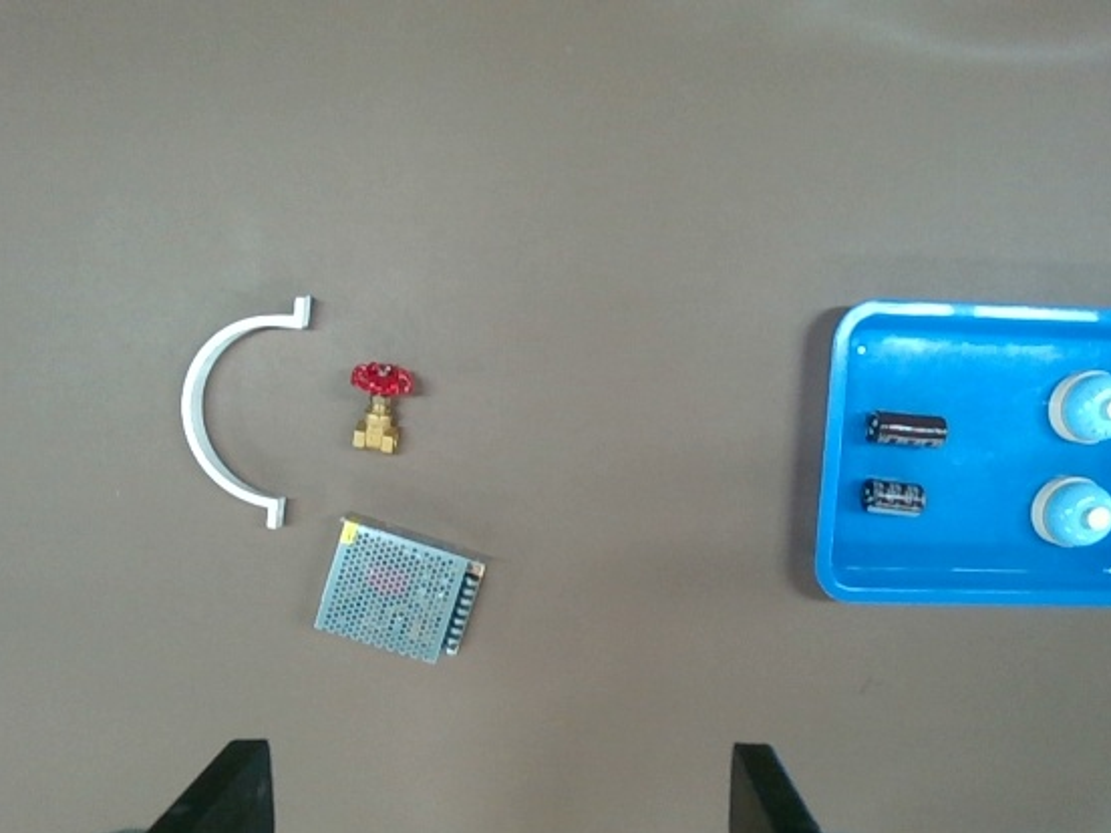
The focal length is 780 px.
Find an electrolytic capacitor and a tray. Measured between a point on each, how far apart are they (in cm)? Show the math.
Electrolytic capacitor: pixel (890, 427), depth ~ 67.7 cm
Tray: pixel (979, 367), depth ~ 69.6 cm
Gap across the image ~ 10.5 cm
Depth gap = 69.6 - 67.7 = 1.9 cm
Total distance = sqrt(gap across the image**2 + depth gap**2) = sqrt(10.5**2 + 1.9**2) = 10.7 cm
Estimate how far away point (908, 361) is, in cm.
69.3
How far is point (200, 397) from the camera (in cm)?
66.8
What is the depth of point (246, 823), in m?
0.140
